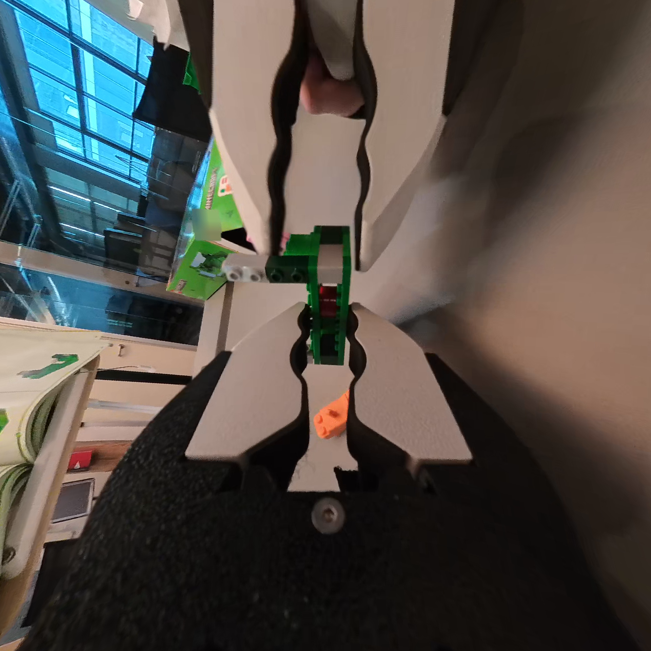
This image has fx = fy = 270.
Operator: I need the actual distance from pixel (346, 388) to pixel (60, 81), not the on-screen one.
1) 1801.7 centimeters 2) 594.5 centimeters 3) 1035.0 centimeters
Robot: 2) 594.5 centimeters
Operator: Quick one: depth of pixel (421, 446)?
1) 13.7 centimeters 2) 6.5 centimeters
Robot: 2) 6.5 centimeters
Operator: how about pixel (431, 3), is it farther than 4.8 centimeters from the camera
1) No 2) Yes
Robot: 2) Yes
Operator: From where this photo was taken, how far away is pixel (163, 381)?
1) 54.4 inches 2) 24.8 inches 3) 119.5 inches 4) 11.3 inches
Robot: 1) 54.4 inches
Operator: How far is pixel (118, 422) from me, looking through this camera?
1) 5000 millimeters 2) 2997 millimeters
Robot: 2) 2997 millimeters
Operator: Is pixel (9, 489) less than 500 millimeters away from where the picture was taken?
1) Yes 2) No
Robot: 1) Yes
